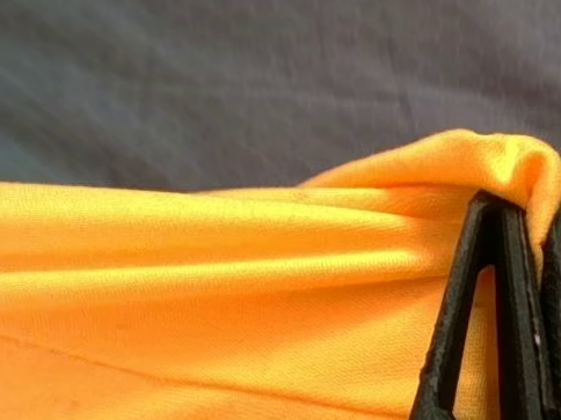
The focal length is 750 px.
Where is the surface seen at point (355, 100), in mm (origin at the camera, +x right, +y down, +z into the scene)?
(22, -31, 214)

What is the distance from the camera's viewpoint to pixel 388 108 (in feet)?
0.693

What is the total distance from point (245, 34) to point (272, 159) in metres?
0.041

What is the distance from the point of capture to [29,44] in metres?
0.234

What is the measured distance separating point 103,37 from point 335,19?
66mm

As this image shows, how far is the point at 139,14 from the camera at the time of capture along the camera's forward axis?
23.3 centimetres

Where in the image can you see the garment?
[470,162]

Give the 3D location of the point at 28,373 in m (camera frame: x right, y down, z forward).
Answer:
(-0.055, 0.037, 0.185)

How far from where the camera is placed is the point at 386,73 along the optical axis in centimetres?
21.5

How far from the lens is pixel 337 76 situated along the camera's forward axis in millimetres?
217

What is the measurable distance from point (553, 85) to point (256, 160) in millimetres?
87

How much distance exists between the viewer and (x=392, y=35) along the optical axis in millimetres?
219

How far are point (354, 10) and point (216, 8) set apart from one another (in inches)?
1.59

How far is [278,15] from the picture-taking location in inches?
8.92

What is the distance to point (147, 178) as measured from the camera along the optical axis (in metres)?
0.214
